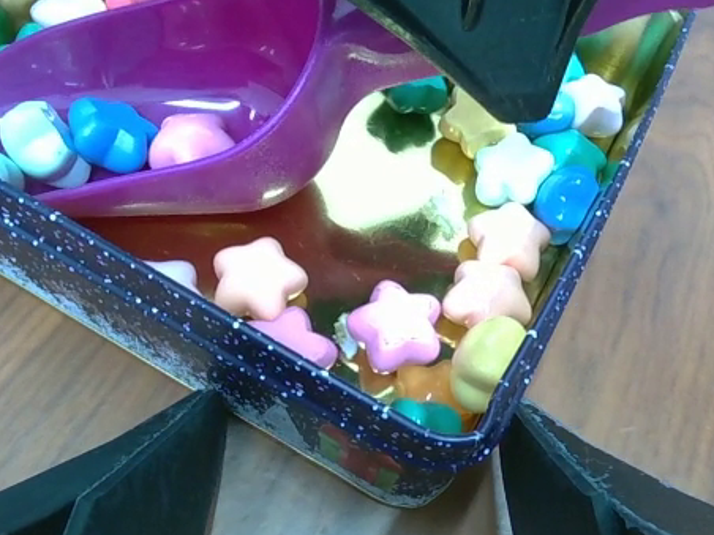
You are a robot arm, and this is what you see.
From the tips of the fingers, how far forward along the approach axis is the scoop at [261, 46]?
7.8 centimetres along the approach axis.

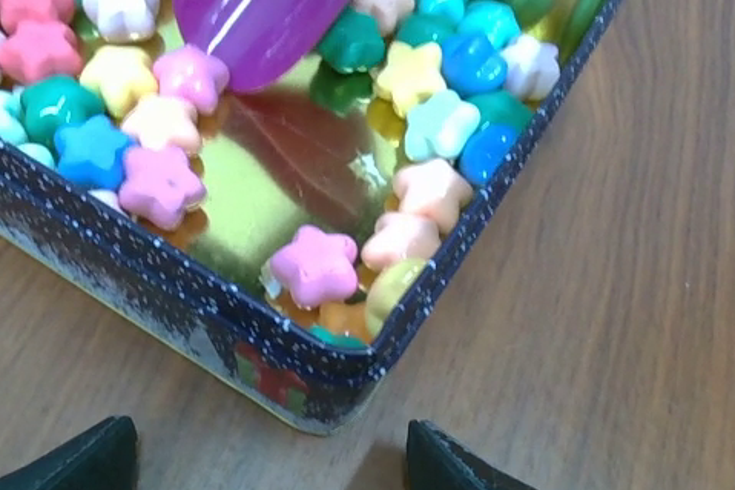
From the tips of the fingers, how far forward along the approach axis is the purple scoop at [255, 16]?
11.4 centimetres along the approach axis.

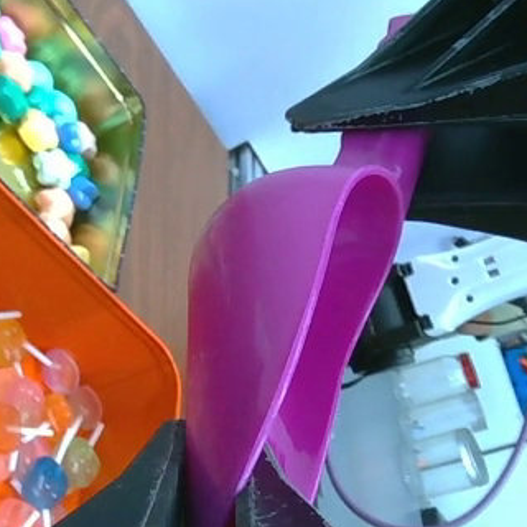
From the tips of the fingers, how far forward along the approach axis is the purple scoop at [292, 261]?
1.6 centimetres along the approach axis.

